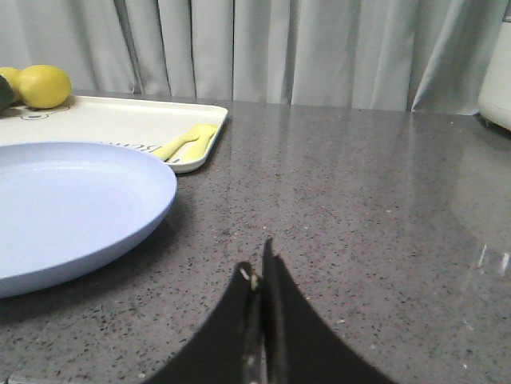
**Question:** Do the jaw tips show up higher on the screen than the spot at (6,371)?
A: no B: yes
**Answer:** B: yes

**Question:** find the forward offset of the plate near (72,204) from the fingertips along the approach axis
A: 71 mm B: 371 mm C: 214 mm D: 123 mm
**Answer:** C: 214 mm

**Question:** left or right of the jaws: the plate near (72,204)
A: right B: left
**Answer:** B: left

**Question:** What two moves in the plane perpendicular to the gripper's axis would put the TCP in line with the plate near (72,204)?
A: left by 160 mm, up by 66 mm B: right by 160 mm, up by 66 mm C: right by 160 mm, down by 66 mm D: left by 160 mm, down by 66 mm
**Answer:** D: left by 160 mm, down by 66 mm

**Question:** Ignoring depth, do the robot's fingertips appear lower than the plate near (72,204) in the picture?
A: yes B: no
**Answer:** A: yes

